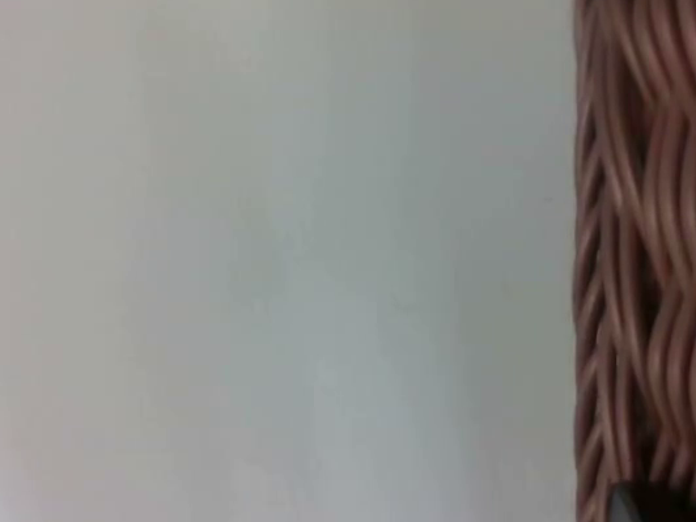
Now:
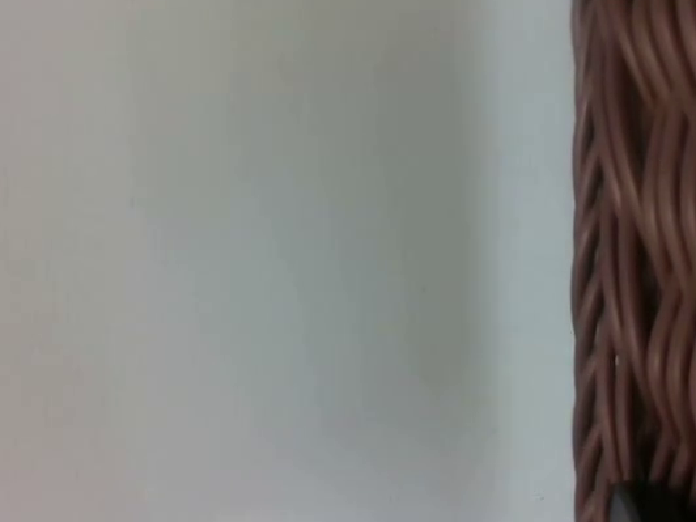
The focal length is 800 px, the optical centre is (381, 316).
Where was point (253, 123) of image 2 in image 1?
[362, 363]
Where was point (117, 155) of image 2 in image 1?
[231, 415]
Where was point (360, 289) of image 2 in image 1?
[476, 518]
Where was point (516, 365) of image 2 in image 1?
out of view
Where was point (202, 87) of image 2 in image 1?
[312, 336]
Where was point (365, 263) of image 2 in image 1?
[480, 490]
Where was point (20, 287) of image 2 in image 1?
out of view
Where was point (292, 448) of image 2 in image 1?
out of view
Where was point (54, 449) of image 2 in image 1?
out of view
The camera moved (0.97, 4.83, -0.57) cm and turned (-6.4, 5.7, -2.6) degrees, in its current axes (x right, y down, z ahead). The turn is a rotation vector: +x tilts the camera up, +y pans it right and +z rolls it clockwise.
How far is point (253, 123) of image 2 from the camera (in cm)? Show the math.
Same point in image 1: (362, 363)
Lens distortion: small
Corrected for the turn = (362, 363) rotated by (6.4, -5.7, 2.6) degrees = (282, 271)
Shift in y = 271 - 123 = 148 px
Pixels from centre = 271 - 316 = -45 px
Depth = (focal length × move down - pixels from centre × move ahead) / shift = (800 × 4.83 - (-45) × (-0.57)) / 148 = (3864 - 25.65) / 148 = 3838.35 / 148 = 25.9 cm
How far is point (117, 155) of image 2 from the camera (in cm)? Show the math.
Same point in image 1: (231, 415)
Lens distortion: small
Corrected for the turn = (231, 415) rotated by (6.4, -5.7, 2.6) degrees = (146, 318)
Shift in y = 318 - 155 = 163 px
Pixels from centre = 318 - 316 = 2 px
Depth = (focal length × move down - pixels from centre × move ahead) / shift = (800 × 4.83 - 2 × (-0.57)) / 163 = (3864 - (-1.14)) / 163 = 3865.14 / 163 = 23.7 cm
